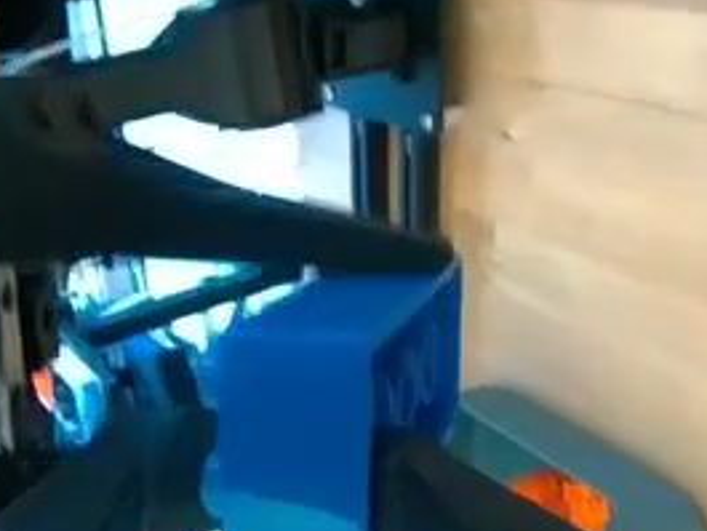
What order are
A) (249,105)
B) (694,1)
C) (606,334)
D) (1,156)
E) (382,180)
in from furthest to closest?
(382,180), (606,334), (249,105), (694,1), (1,156)

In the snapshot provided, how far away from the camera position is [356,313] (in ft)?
0.410

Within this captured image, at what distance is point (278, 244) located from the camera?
0.484 feet

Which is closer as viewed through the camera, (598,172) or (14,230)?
(14,230)

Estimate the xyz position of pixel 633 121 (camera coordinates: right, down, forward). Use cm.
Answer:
(14.4, -7.5, 49.8)

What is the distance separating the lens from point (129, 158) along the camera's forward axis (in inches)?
5.68

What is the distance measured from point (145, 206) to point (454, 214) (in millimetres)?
512

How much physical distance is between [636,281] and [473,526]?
47.3cm

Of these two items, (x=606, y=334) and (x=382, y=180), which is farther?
(x=382, y=180)

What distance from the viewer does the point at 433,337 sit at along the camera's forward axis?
0.139 m

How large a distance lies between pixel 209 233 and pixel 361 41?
1.376 ft

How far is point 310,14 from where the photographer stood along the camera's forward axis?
0.511 meters

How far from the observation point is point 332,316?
12.2 cm

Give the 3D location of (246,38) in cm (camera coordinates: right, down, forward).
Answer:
(-6.1, -12.5, 48.3)

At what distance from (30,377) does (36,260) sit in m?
0.035

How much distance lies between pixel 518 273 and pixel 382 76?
16.4cm

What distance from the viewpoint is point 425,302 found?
0.438 ft

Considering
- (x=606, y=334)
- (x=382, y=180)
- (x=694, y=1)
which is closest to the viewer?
(x=694, y=1)

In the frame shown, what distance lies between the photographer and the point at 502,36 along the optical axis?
0.556 metres

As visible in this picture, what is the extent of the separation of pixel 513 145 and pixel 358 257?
17.44 inches

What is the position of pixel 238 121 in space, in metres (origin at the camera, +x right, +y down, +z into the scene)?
(-0.067, -0.082, 0.494)

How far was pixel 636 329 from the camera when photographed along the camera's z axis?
539 millimetres

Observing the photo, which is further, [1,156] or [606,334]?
[606,334]
